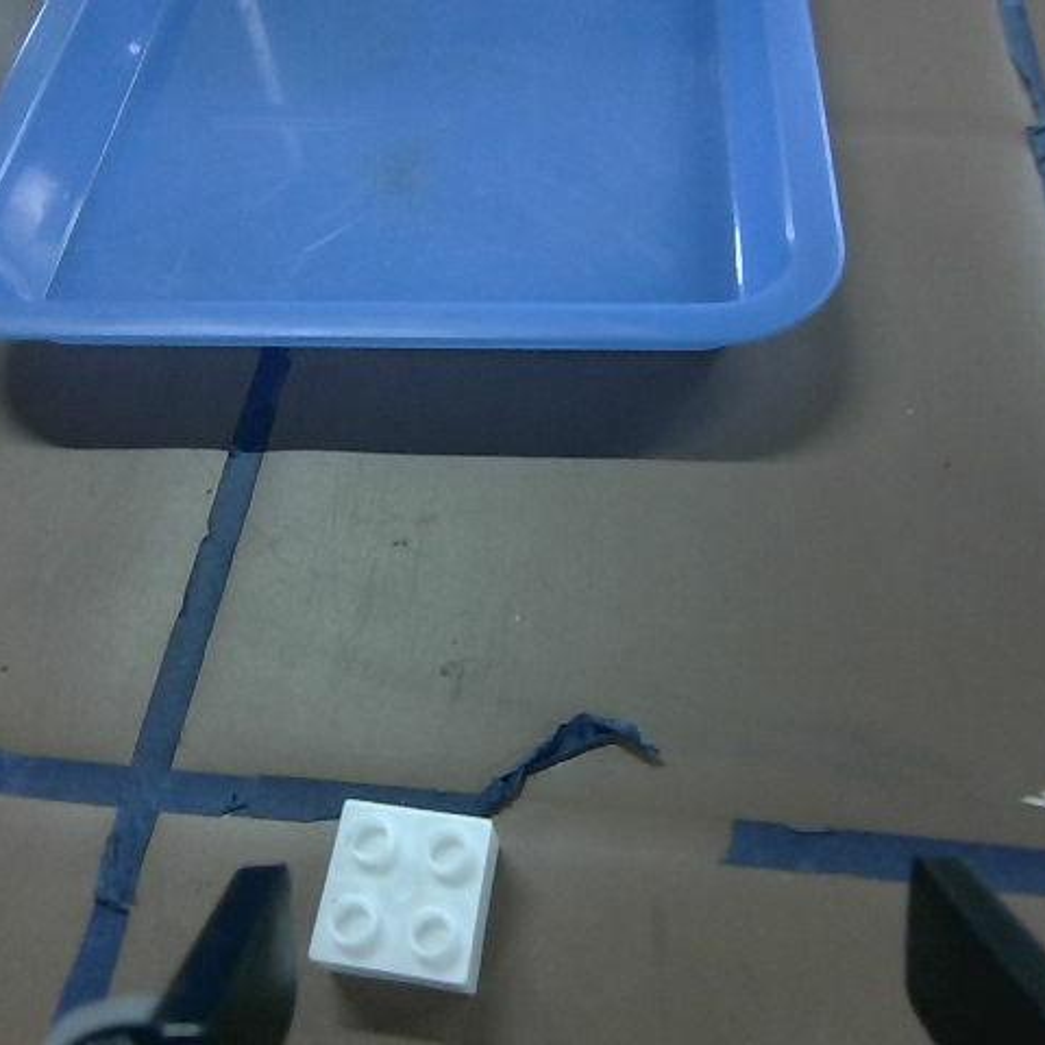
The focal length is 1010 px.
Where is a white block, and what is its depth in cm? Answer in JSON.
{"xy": [408, 893], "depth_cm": 20.2}
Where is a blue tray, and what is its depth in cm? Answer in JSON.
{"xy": [194, 173], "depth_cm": 34.8}
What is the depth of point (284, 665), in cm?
25.1
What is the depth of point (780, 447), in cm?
27.6
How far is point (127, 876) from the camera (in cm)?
22.6
